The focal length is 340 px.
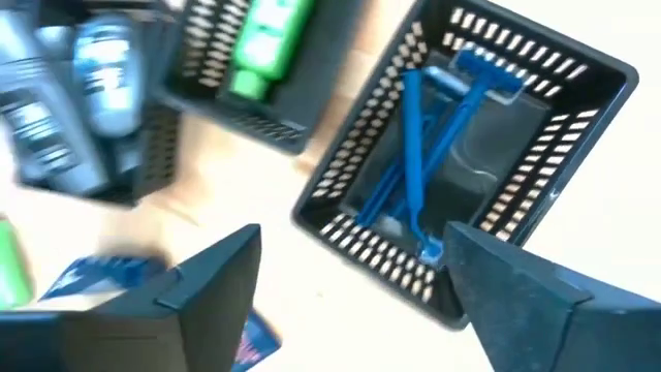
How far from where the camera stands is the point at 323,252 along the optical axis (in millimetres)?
249

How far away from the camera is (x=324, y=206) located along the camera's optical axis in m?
0.22

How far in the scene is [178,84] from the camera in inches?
9.00

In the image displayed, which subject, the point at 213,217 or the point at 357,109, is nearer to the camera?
the point at 357,109

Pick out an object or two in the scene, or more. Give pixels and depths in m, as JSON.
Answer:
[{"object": "black basket", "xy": [578, 76], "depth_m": 0.174}]

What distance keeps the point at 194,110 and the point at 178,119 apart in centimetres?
6.3

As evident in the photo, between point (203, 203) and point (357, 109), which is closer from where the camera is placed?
point (357, 109)

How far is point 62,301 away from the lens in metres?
0.31

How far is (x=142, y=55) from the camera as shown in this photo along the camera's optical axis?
232 millimetres

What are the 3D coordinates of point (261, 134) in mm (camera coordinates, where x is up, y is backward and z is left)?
(31, -202, 40)

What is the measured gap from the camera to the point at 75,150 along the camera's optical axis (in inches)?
8.12

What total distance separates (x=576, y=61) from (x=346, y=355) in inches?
9.13

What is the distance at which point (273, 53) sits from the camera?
228 millimetres

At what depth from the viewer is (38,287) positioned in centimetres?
31.8

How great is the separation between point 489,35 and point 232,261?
0.605ft

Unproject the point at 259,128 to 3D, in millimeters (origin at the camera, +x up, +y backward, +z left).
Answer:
(37, -218, 45)

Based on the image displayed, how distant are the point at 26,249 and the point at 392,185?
0.35m

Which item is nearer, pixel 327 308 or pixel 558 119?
pixel 558 119
